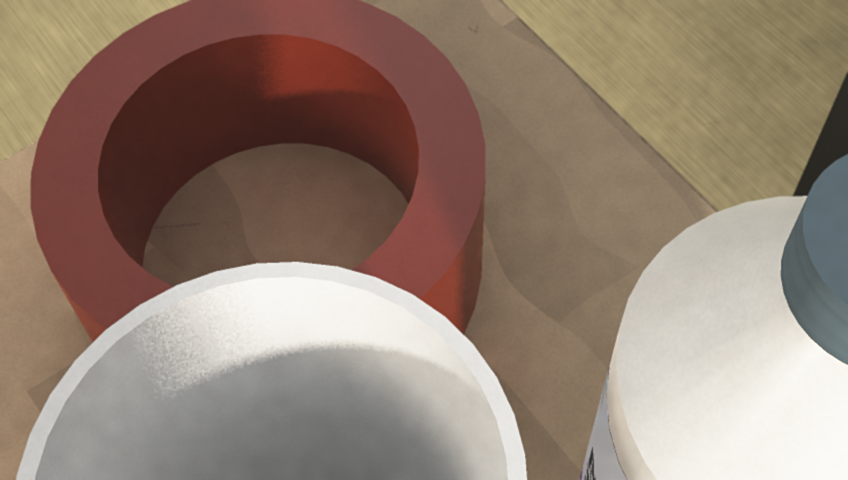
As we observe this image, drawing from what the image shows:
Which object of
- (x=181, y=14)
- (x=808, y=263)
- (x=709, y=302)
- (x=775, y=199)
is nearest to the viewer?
(x=808, y=263)

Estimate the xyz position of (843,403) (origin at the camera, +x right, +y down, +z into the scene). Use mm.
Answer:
(59, 23, 174)

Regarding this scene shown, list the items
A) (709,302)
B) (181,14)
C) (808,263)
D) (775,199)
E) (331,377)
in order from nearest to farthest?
(808,263) → (709,302) → (775,199) → (331,377) → (181,14)

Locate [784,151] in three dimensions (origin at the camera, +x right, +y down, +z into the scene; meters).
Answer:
(0.321, -0.079, 1.100)

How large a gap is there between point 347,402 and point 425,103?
8.6 cm

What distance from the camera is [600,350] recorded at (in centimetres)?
31.8

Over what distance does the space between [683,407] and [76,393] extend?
0.099 meters

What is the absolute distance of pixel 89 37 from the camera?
1.183 m

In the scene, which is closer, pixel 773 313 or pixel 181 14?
pixel 773 313

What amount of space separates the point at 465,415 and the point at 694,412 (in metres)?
0.044

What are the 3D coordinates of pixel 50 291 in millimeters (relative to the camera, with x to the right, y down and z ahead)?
(-100, 14, 330)

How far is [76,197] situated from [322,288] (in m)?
0.098

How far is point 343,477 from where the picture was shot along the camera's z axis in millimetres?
274

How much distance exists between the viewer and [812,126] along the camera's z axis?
3.653 ft

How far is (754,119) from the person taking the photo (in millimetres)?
1119

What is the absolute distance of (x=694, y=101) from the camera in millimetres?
1130

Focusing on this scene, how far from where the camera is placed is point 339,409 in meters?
0.250

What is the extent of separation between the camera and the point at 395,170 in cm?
33.7

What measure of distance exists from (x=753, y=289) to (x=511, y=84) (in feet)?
0.612

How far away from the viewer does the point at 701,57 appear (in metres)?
1.156

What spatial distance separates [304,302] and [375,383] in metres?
0.026

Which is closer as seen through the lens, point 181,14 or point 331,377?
point 331,377
